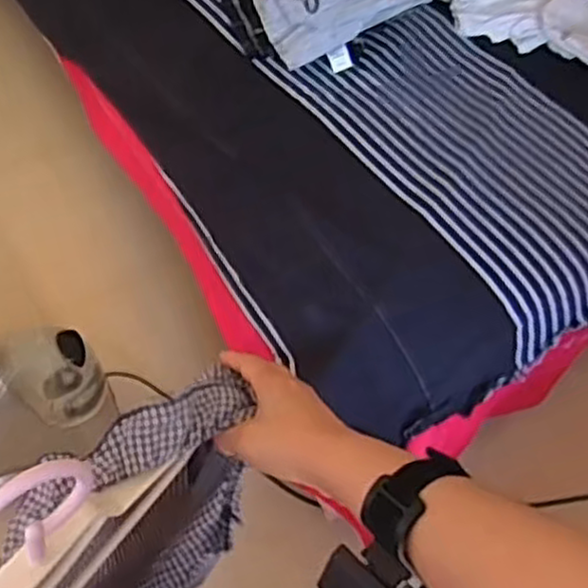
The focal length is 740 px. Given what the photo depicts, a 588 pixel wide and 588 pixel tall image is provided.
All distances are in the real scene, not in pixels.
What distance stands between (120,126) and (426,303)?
68.3 cm

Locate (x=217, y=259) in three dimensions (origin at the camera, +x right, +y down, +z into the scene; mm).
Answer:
(-136, -62, 1294)

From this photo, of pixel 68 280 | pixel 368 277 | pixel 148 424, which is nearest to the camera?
pixel 148 424

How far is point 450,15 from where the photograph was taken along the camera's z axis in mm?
1541

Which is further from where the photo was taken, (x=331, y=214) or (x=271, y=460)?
(x=331, y=214)

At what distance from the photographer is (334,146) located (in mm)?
1251

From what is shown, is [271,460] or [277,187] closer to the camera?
[271,460]

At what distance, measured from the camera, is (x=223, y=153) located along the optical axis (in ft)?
4.073

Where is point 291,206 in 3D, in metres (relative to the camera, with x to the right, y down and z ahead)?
(-0.006, -0.143, 1.199)

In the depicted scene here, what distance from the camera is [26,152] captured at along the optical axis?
2058 mm

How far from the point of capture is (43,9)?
1.467 metres

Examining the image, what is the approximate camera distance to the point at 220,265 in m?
1.287

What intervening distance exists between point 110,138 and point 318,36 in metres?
0.459

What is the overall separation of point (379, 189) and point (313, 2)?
0.374 m

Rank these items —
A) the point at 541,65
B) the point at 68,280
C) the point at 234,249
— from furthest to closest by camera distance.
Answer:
the point at 68,280 → the point at 541,65 → the point at 234,249

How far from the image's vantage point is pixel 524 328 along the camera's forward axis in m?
1.226

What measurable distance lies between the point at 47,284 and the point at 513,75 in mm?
1107

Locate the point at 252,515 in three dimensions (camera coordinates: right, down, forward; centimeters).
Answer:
(-7.8, 39.0, 135.1)

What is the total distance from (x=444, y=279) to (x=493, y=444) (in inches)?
27.42

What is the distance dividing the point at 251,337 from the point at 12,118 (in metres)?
1.285

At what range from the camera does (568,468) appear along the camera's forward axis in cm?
171.1

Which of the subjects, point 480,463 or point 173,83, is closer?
point 173,83

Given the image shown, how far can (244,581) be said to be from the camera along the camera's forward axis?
1346 millimetres
